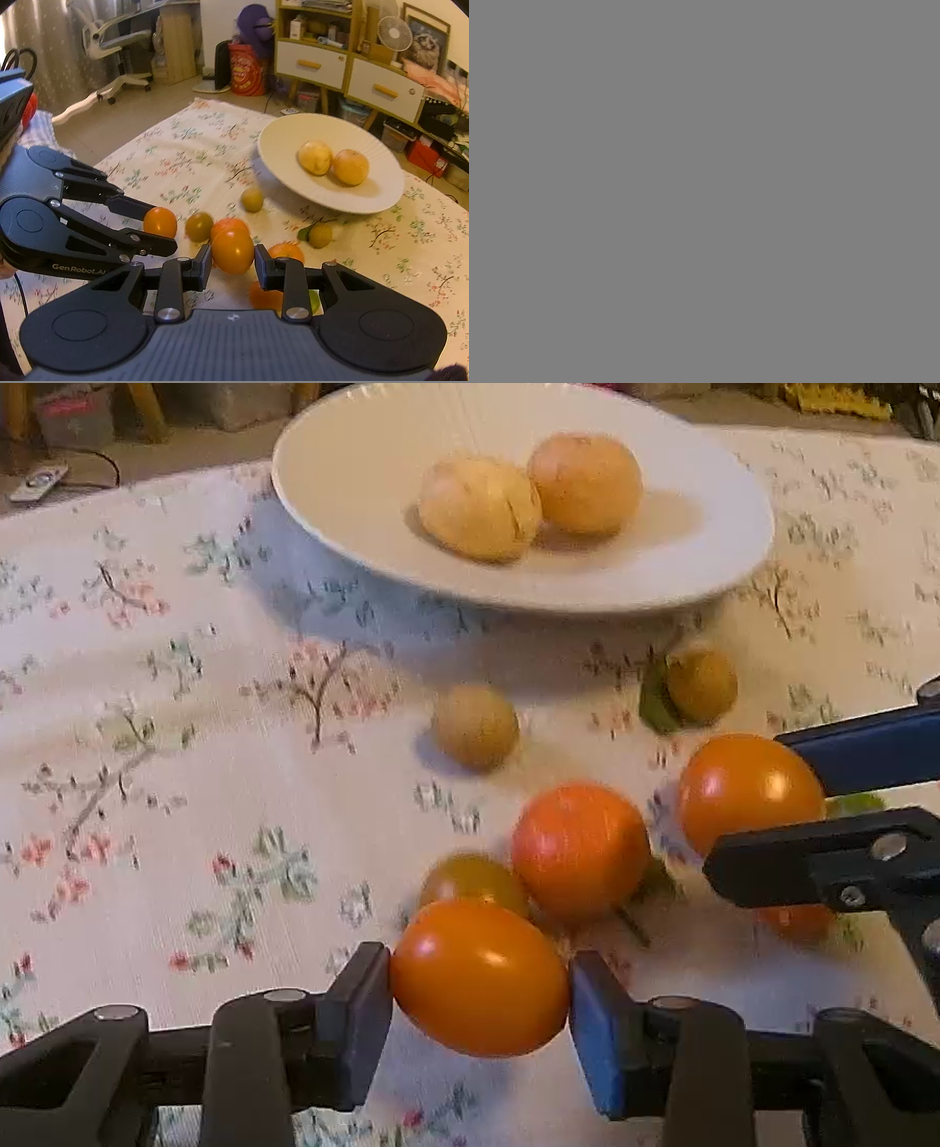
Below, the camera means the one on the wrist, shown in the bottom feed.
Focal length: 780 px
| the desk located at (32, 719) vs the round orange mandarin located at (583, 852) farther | The desk. |
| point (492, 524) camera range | 29.5 centimetres. |
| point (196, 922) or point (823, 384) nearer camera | Point (196, 922). |
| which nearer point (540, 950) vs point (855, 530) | Point (540, 950). |
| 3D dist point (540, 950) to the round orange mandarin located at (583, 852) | 5.8 centimetres. |
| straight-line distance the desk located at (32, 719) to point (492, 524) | 18.8 centimetres. |
